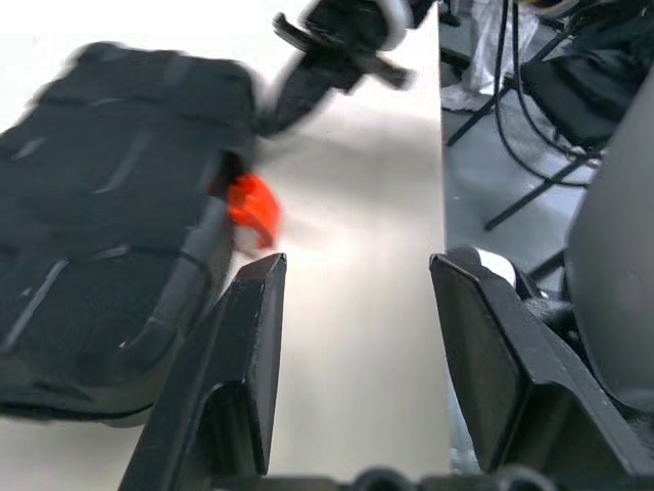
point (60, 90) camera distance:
23.7 cm.
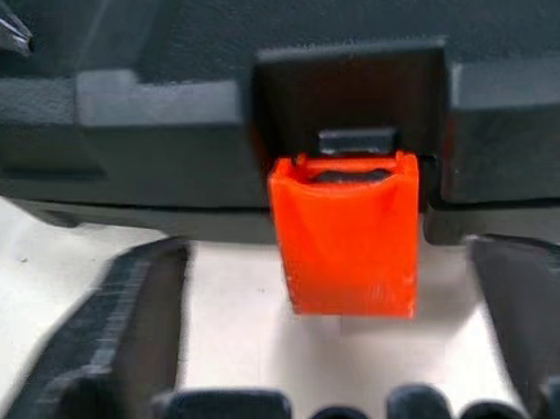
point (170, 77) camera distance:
10.2 cm.
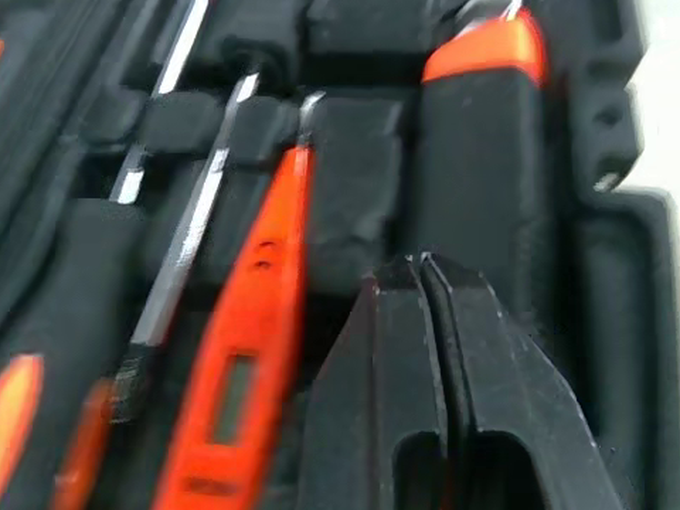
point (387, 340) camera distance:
6.7 cm.
